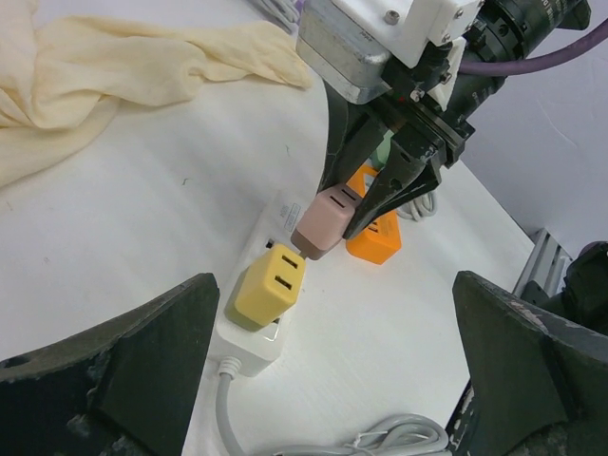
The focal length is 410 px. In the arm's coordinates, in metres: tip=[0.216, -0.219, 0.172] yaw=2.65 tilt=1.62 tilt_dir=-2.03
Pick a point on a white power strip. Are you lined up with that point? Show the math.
White power strip: at (255, 347)
Spot straight below the gripper: (196, 414)
Offset right in the picture ≈ 0.021 m
Offset up in the picture ≈ 0.037 m
Picture right, in the arm's axes = (cos(yaw), sin(yaw)) = (cos(2.65), sin(2.65)) = (-0.882, 0.472)
Picture up, in the arm's axes = (-sin(yaw), cos(yaw)) = (-0.472, -0.882)
Move = offset right × picture right + offset up × picture up = 0.021 × (-0.882, 0.472) + 0.037 × (-0.472, -0.882) = (-0.036, -0.023) m
Goal = tip + move = (0.216, -0.219) + (-0.036, -0.023) = (0.180, -0.242) m
Length of the move = √((-0.036)² + (-0.023)²) = 0.043 m
Lined up (within 0.02 m)? 0.043 ≥ 0.02, so no
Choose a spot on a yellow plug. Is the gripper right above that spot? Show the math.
Yellow plug: at (265, 298)
Spot straight below the gripper: (196, 414)
Offset right in the picture ≈ 0.009 m
Offset up in the picture ≈ 0.048 m
Picture right, in the arm's axes = (cos(yaw), sin(yaw)) = (cos(2.65), sin(2.65)) = (-0.882, 0.472)
Picture up, in the arm's axes = (-sin(yaw), cos(yaw)) = (-0.472, -0.882)
Move = offset right × picture right + offset up × picture up = 0.009 × (-0.882, 0.472) + 0.048 × (-0.472, -0.882) = (-0.031, -0.038) m
Goal = tip + move = (0.216, -0.219) + (-0.031, -0.038) = (0.185, -0.257) m
Length of the move = √((-0.031)² + (-0.038)²) = 0.049 m
Lined up (within 0.02 m)? 0.049 ≥ 0.02, so no
